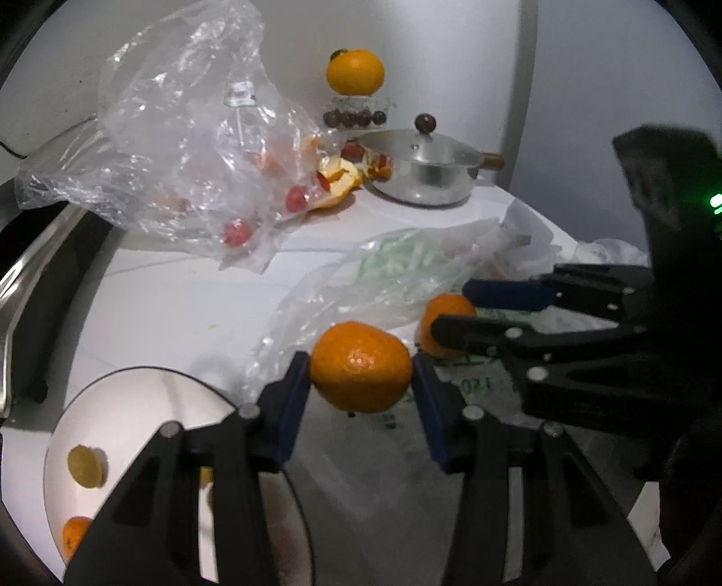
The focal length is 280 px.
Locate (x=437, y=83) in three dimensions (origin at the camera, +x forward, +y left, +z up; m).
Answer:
(0.496, -0.186, 0.492)

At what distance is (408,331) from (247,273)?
14.3 centimetres

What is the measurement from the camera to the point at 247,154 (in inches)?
8.50

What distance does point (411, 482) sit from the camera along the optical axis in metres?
0.11

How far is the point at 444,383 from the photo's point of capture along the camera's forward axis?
0.09 m

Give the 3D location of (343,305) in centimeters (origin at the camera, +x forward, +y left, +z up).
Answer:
(14.8, 0.9, -0.8)

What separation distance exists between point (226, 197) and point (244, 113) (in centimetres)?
8.7

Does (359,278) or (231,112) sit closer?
(359,278)

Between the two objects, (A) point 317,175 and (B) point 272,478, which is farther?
(A) point 317,175

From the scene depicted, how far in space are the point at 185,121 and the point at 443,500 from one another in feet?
1.06

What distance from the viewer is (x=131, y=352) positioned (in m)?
0.16

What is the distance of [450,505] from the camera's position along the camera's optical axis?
0.10 m

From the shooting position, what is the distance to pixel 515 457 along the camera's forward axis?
0.06 metres

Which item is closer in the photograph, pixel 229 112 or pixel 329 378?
pixel 329 378

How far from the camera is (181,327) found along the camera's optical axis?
0.586 feet

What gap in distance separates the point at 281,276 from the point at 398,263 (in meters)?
0.11

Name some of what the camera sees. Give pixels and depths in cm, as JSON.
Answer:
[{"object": "white plate", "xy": [136, 397], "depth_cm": 11.2}, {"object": "table", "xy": [181, 307], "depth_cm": 19.3}]

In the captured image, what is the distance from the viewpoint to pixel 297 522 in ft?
0.26
